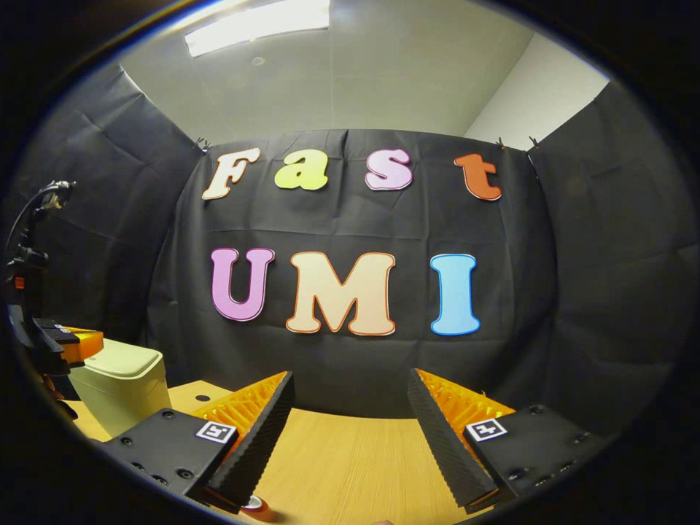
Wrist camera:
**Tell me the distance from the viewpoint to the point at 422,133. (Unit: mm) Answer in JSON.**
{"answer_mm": 1019}

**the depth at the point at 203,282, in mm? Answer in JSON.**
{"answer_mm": 821}

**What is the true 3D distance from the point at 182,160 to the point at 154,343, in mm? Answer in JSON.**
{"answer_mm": 1039}

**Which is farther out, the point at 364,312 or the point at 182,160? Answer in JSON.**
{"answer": "point at 182,160"}

